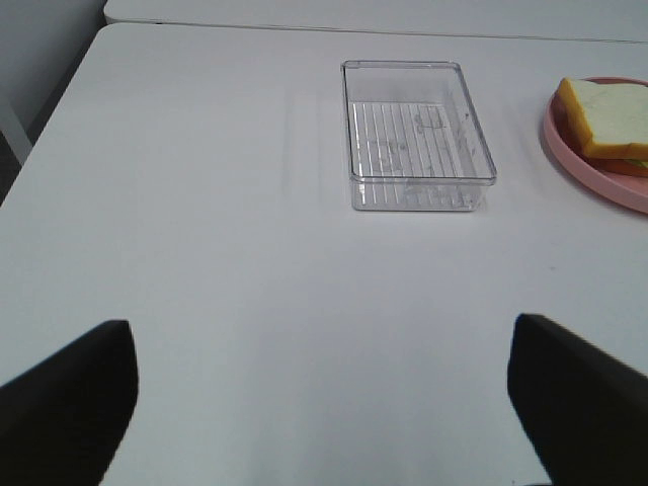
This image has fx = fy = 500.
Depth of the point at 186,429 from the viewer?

14 in

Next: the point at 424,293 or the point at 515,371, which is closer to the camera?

the point at 515,371

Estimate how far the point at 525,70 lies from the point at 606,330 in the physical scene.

15 in

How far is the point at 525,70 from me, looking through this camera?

26 in

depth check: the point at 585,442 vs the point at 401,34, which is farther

the point at 401,34

